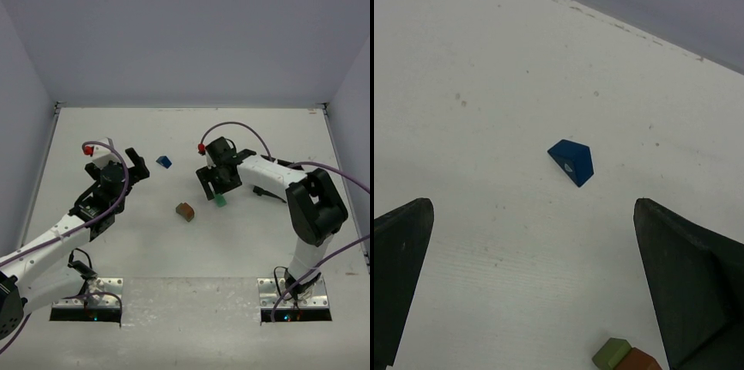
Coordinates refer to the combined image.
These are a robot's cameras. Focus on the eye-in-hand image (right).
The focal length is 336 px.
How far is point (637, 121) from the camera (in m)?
0.462
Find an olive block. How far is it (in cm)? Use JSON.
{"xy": [612, 354], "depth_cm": 30.9}
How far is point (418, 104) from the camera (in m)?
0.358
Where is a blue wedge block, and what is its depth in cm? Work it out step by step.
Location: (571, 161)
Endpoints: (560, 141), (592, 176)
Size in the image = sqrt((592 - 560)**2 + (176 - 141)**2) = 47 px
True size ~ 5.6 cm
Distance = focal length * true size / size in the image = 336 * 5.6 / 47 = 40.0 cm
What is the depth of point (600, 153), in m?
0.419
